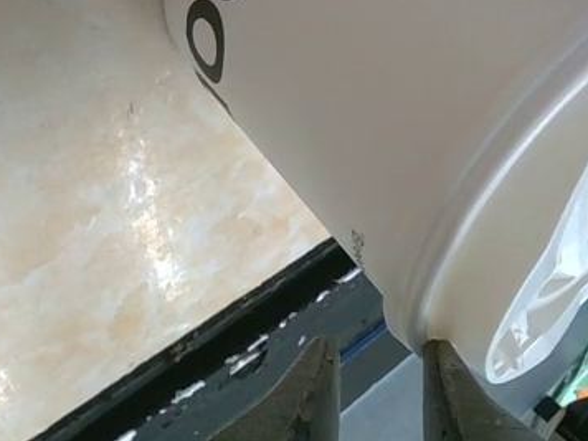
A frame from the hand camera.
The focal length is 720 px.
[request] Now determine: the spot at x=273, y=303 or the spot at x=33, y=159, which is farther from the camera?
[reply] spot at x=273, y=303
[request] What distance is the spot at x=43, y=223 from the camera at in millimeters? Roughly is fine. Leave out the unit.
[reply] 207
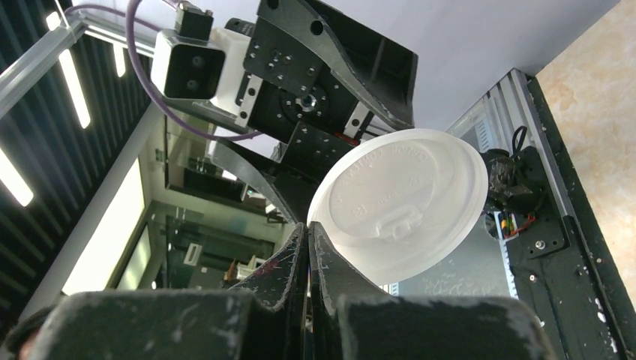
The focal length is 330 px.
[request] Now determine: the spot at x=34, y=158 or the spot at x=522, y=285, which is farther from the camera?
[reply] spot at x=34, y=158
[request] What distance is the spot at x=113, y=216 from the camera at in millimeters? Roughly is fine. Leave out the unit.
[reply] 4116
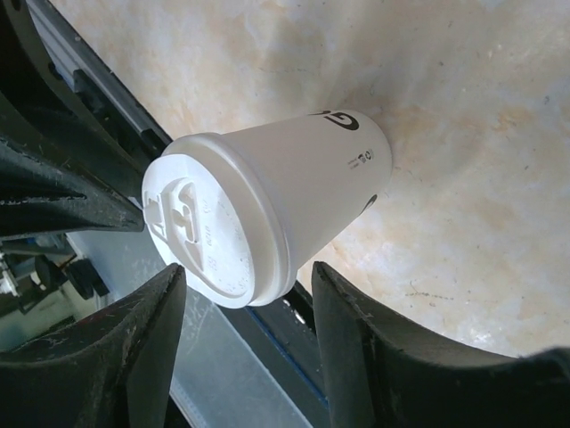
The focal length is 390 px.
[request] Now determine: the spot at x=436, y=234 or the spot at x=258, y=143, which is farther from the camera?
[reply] spot at x=436, y=234
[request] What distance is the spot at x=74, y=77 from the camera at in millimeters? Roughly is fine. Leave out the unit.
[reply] 486
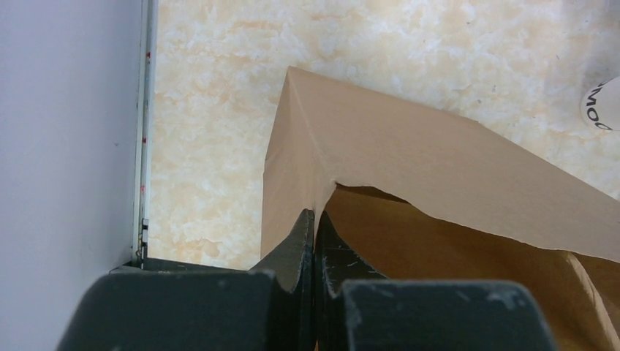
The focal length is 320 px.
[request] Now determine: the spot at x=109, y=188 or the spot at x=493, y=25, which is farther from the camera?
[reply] spot at x=109, y=188
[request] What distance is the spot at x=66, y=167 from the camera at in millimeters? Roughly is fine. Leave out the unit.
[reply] 419
